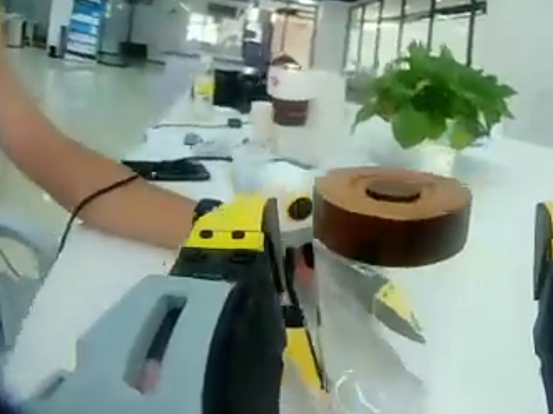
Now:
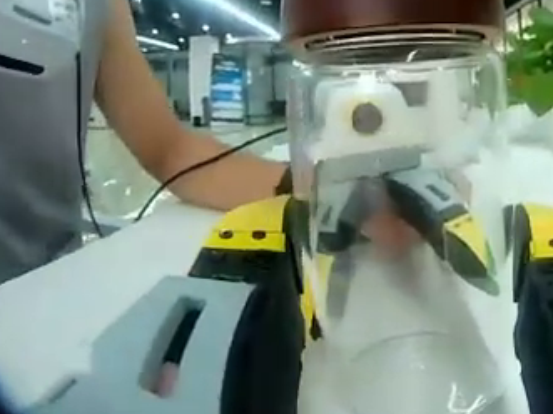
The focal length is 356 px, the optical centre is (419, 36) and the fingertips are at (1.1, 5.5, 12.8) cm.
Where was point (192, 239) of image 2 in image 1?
[123, 272]
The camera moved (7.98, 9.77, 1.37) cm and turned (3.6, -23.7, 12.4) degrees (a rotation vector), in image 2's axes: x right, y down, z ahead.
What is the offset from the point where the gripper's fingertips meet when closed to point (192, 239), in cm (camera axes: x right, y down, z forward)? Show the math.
Same point in image 1: (123, 272)
Lens distortion: too large to triangulate
Estimated depth ≈ 22.8 cm
Right of the camera ≈ -20.0 cm
Down from the camera ≈ 18.0 cm
From the fingertips = (right, down, depth) - fingertips = (-20.0, 18.0, 22.8) - (1.1, 5.5, 12.8) = (-21.1, 12.5, 10.0) cm
Would the fingertips close on that exact spot? no
